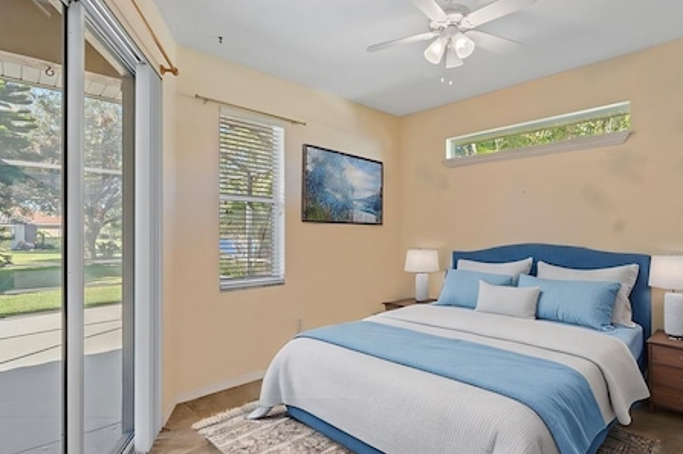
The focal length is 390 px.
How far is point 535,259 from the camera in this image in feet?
11.3

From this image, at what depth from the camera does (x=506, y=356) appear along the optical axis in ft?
6.76

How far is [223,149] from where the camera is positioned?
3452 mm

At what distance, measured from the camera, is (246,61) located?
3.44 m

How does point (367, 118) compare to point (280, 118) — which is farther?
point (367, 118)

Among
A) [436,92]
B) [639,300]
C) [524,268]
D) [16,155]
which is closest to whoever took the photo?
[16,155]

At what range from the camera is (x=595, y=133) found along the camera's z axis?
321 centimetres

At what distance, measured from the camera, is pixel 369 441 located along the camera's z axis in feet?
6.62

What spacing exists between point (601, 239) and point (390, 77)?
234 centimetres

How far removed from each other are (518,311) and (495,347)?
31.7 inches

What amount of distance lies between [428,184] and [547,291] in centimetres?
198

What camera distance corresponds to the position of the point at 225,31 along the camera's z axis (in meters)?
2.92

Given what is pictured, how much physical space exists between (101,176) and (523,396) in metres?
2.35

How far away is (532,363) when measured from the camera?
1943mm

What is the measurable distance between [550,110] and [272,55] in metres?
2.48

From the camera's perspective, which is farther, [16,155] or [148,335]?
[148,335]

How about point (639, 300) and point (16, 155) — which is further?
point (639, 300)

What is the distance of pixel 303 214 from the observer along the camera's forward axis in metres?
3.90

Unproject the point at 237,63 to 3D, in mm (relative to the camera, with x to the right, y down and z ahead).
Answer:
(-865, -1392, 3474)

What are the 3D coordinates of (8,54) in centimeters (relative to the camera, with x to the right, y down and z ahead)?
(-128, -67, 165)

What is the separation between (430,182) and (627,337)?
255 cm

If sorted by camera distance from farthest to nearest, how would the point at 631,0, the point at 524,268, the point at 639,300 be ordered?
the point at 524,268
the point at 639,300
the point at 631,0

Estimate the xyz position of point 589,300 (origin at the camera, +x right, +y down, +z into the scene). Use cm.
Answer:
(177, 52, 264)
